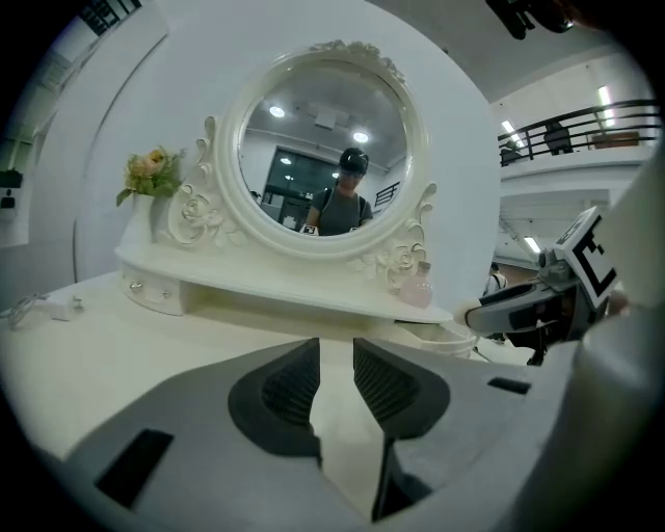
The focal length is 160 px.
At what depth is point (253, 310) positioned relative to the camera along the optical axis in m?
0.310

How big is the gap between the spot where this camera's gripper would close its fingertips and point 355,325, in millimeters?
275

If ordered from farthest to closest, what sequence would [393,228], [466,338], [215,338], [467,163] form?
[467,163] → [393,228] → [466,338] → [215,338]

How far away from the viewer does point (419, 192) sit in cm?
35.4

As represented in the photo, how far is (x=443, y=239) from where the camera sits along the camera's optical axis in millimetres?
450

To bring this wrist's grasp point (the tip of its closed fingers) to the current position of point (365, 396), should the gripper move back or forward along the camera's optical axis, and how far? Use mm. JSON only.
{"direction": "back", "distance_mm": 33}

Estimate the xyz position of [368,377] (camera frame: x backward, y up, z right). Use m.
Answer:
(-0.079, -0.067, 0.020)

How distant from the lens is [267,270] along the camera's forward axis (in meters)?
0.324

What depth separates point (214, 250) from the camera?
29.2 cm

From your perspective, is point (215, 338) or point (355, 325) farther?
point (355, 325)

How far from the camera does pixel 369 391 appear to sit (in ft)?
0.247

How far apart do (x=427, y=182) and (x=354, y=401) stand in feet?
1.609

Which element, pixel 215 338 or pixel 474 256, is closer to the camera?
pixel 215 338

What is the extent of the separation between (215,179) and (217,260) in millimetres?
174

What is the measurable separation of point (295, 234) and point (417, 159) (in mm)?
378

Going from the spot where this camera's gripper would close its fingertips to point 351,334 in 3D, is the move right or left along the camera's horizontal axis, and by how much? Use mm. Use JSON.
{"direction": "right", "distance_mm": 30}

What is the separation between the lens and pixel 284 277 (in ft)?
1.064

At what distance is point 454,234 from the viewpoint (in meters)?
0.458

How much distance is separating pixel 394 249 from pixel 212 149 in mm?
485

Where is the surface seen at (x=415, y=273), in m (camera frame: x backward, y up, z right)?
(-0.381, -0.026, 0.210)

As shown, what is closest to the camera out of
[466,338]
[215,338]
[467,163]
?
[215,338]

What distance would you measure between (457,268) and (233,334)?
679 mm

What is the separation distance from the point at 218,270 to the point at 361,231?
0.973 feet

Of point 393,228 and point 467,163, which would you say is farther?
point 467,163

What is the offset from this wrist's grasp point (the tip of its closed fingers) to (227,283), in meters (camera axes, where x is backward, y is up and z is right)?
(-0.098, 0.024, -0.169)

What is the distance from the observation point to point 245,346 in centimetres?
20.7

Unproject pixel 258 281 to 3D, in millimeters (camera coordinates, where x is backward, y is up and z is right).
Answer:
(-255, -30, -131)
